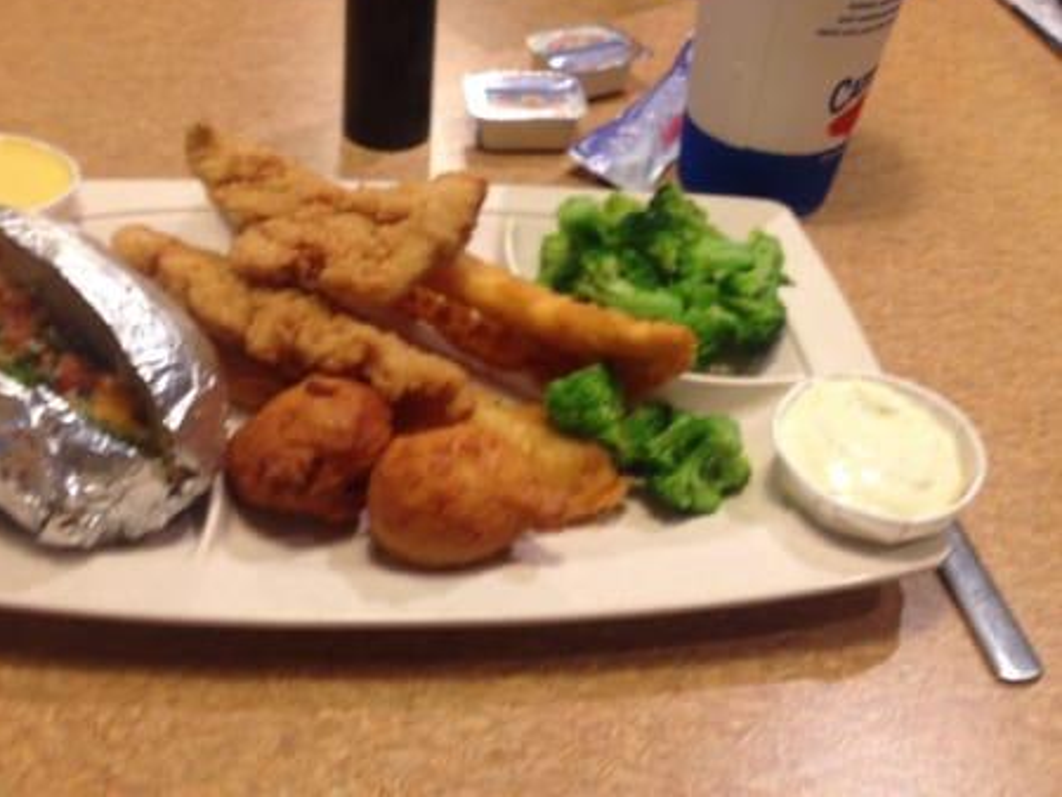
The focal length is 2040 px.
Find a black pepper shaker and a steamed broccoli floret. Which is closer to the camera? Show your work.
Black pepper shaker: at (390, 29), depth ≈ 75.7 cm
Steamed broccoli floret: at (671, 269), depth ≈ 67.4 cm
Depths: 67.4 < 75.7
Closer: steamed broccoli floret
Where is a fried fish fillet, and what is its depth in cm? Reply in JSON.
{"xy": [296, 328], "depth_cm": 62.9}
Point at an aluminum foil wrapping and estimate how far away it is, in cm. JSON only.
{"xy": [38, 420], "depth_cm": 56.5}
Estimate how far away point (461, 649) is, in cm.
58.0
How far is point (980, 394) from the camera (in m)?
0.68
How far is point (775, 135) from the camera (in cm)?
73.2
